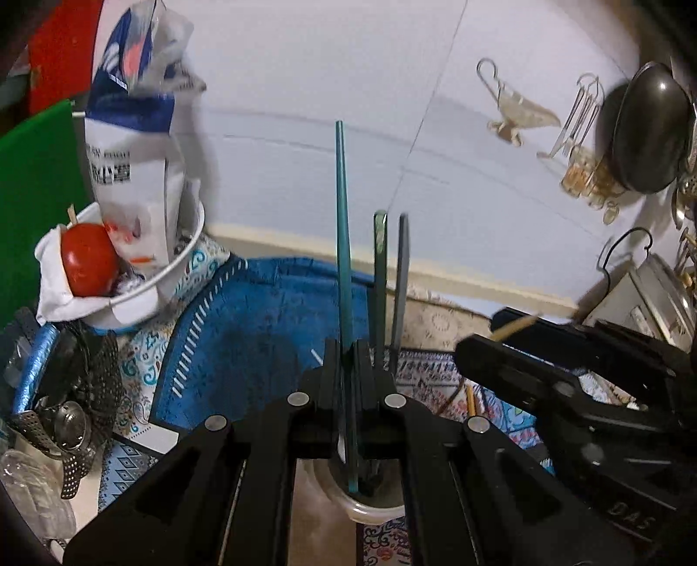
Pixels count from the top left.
Relative to the camera, is the spot at pixel <423, 372> nearer than the spot at pixel <208, 109>? True or false?
Answer:
false
From where this photo was taken, how far away is the spot at pixel <362, 236>? I need it in inches.
Answer:
The spot at pixel <362, 236> appears at a camera distance of 13.6 inches.
What's the distance to the spot at pixel <230, 308> from the camera position? I need it in inches.
Answer:
The z-distance from the camera to the spot at pixel <230, 308> is 11.7 inches.
What's the depth of the spot at pixel <318, 112> in this frame? I need it in inches.
Answer:
In this image, the depth of the spot at pixel <318, 112> is roughly 9.1 inches.
Range to the spot at pixel <159, 381>? I need it in inches.
Answer:
The distance between the lens and the spot at pixel <159, 381> is 8.2 inches.
The spot at pixel <211, 102> is less than 3 inches from camera, true? True or false?
Answer:
false
I'd like to know the distance between the spot at pixel <423, 372> and the spot at pixel <211, 102>. I need it in inches.
Answer:
The estimated distance from the spot at pixel <211, 102> to the spot at pixel <423, 372> is 15.6 inches.
